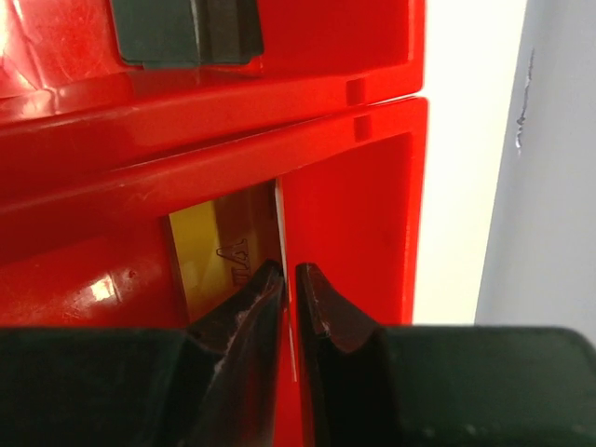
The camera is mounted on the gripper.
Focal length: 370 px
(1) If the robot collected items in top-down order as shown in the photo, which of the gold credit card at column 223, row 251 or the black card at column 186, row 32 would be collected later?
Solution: the gold credit card
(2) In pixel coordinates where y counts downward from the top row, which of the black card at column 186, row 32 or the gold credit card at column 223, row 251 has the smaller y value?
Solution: the black card
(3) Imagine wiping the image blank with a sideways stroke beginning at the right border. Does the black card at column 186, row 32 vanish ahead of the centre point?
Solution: no
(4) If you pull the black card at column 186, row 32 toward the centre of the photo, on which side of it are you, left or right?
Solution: right
